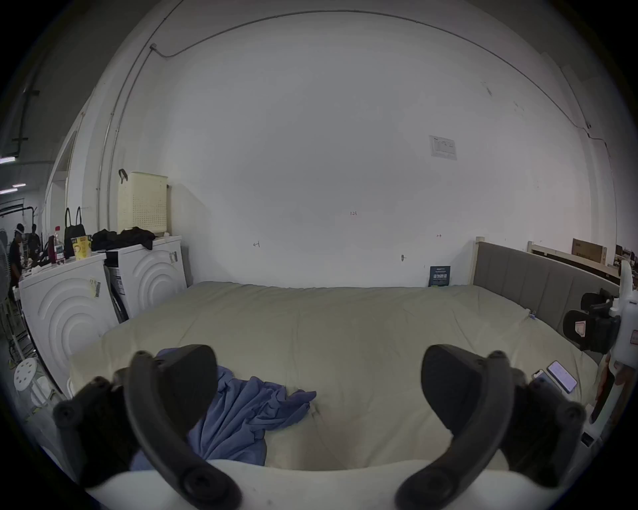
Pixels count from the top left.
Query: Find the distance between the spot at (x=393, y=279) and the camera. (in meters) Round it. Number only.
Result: 1.21
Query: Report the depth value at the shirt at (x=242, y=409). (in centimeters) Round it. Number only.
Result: 31
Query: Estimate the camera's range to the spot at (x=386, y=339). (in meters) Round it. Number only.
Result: 0.61
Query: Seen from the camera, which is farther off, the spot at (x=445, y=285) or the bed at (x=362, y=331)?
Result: spot at (x=445, y=285)
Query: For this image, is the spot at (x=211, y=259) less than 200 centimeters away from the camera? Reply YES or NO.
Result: YES
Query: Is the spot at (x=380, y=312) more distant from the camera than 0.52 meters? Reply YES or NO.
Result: YES
